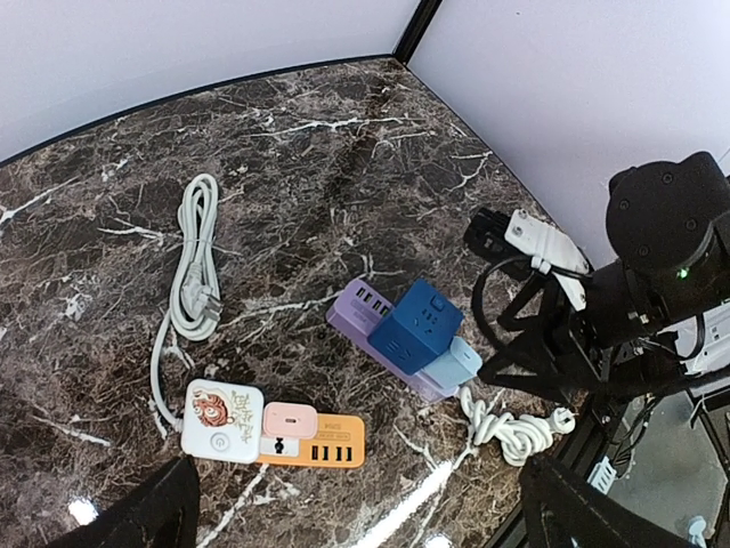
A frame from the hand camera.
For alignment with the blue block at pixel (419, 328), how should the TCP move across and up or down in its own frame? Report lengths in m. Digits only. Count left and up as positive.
(-0.052, -0.094)

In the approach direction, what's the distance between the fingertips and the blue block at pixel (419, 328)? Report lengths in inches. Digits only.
9.1

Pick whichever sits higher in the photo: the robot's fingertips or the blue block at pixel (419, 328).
the blue block at pixel (419, 328)

